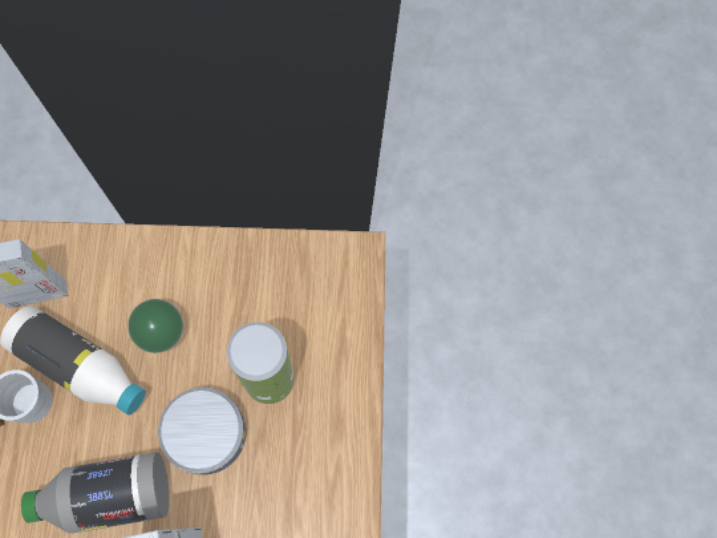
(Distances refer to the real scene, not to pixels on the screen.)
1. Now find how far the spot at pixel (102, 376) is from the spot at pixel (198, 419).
10 centimetres.
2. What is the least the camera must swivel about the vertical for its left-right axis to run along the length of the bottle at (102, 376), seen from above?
30°.
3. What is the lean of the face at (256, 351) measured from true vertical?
90°.
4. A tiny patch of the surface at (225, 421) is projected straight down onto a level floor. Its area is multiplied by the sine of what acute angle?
90°.
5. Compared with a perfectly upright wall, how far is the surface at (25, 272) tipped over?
0°.
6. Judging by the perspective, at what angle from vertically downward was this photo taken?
21°.
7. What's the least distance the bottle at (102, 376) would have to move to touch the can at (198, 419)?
3 centimetres.
